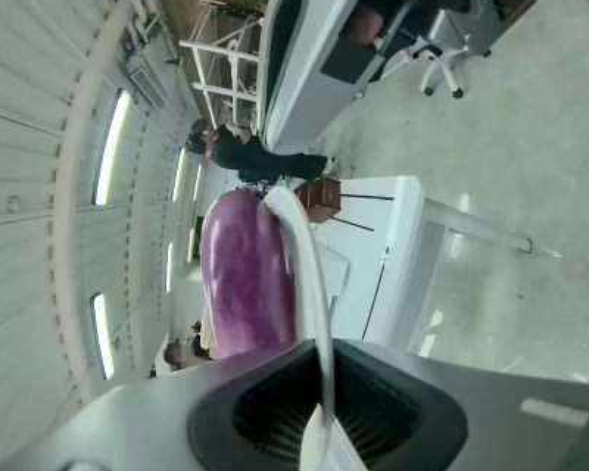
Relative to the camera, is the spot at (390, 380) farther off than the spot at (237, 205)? No.
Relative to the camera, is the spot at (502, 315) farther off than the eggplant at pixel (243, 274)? Yes.
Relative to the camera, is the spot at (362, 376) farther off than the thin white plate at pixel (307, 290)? No.
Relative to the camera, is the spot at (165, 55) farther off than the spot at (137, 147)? No.
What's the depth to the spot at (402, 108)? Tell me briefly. The camera is 152.9 centimetres from the spot at (402, 108).
